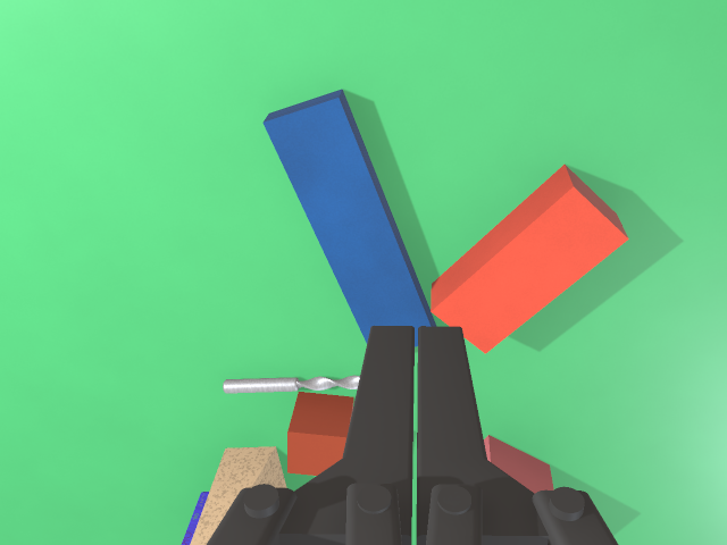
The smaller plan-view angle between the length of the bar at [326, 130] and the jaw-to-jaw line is 71°.
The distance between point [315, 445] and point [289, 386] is 0.032 meters.
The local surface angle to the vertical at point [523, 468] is 0°.
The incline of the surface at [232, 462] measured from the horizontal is 90°.
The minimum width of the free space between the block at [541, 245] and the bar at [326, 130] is 0.005 meters.
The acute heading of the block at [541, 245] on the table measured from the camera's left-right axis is 50°.
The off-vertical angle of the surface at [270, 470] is 13°.
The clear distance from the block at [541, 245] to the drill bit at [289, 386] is 0.053 meters.
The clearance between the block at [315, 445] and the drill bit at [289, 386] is 0.004 meters.
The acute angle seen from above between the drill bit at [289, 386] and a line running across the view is 6°.
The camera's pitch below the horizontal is 58°.
